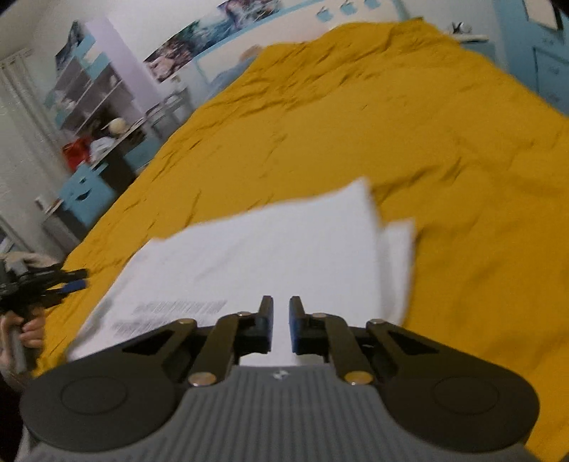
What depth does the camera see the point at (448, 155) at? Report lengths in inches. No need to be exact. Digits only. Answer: 12
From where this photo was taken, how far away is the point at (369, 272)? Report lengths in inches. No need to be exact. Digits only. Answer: 9
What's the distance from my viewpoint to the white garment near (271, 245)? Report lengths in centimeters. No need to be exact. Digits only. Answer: 33
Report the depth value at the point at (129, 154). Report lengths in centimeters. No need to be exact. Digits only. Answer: 193
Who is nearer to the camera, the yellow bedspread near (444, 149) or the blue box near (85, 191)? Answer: yellow bedspread
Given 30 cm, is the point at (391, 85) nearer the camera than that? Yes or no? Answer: No.
